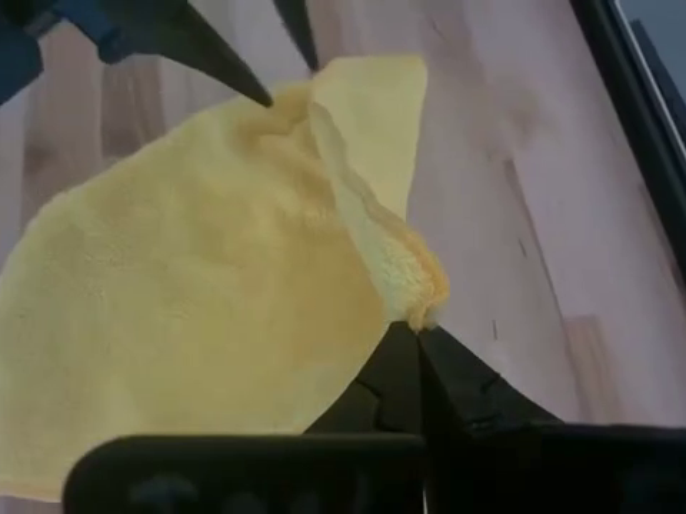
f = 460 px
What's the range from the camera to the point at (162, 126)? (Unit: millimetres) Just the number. 295
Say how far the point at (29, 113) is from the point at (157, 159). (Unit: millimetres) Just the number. 91
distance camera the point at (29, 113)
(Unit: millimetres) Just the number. 289
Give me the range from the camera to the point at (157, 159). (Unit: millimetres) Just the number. 274
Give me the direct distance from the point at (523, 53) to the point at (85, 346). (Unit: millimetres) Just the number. 354
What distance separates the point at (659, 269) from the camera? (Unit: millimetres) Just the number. 298
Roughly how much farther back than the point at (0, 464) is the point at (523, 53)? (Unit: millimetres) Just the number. 131
